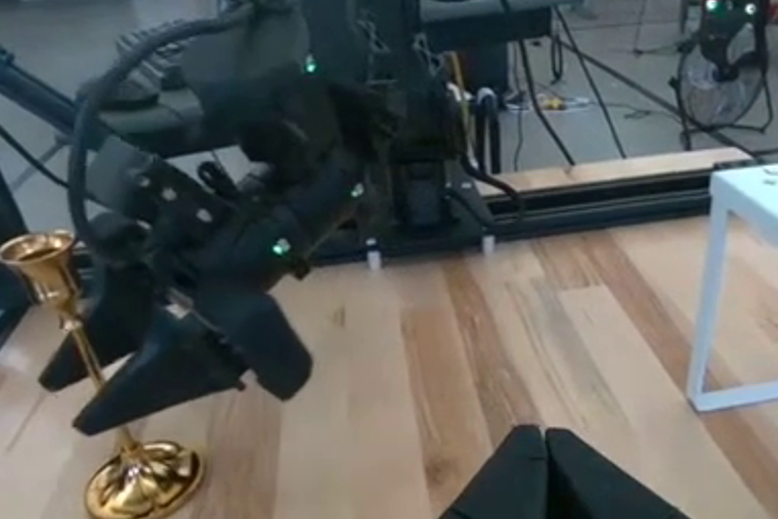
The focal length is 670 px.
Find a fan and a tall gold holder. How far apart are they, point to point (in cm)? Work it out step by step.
Fan: at (717, 82), depth: about 343.4 cm
Tall gold holder: at (146, 481), depth: about 37.6 cm
Gap in the image plane: about 201.1 cm
Depth gap = 343.4 - 37.6 = 305.8 cm
Straight-line distance = sqrt(gap in the image plane^2 + depth gap^2) = sqrt(201.1^2 + 305.8^2) = 366.0 cm
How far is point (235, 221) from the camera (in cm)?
33.1
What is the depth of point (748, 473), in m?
0.373
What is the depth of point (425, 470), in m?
0.388
